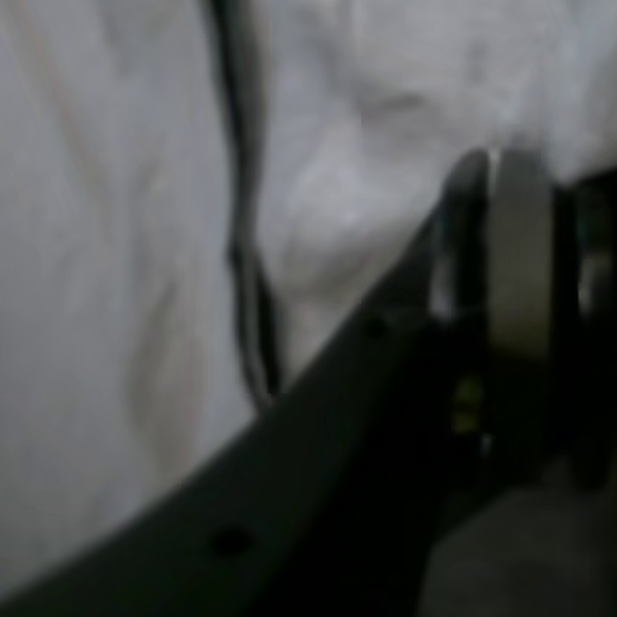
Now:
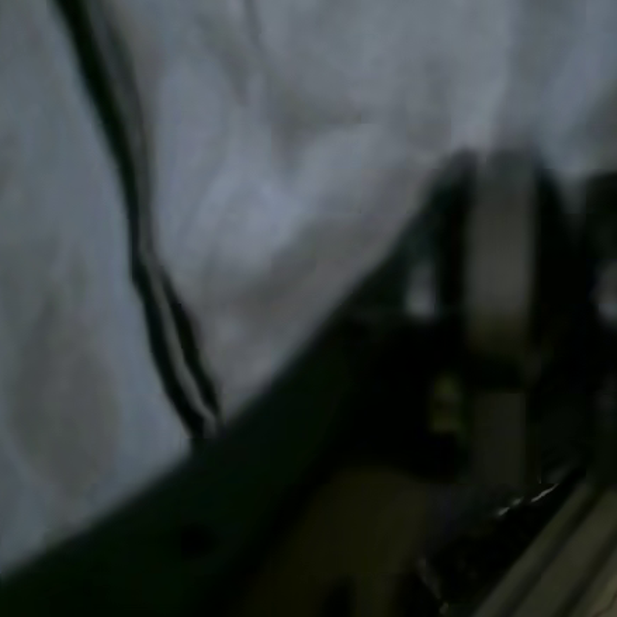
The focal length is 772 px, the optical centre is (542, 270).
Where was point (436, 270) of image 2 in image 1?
on the gripper
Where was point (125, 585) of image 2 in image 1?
on the gripper
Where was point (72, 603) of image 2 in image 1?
on the gripper
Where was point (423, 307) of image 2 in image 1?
on the gripper
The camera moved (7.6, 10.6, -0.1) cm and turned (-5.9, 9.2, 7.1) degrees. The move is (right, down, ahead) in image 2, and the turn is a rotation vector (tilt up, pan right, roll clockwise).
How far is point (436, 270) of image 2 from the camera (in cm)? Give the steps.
In image 1: it moves with the camera, so can't triangulate
Depth ≈ 8.9 cm
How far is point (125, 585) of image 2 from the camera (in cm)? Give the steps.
In image 1: it moves with the camera, so can't triangulate
Depth ≈ 5.3 cm
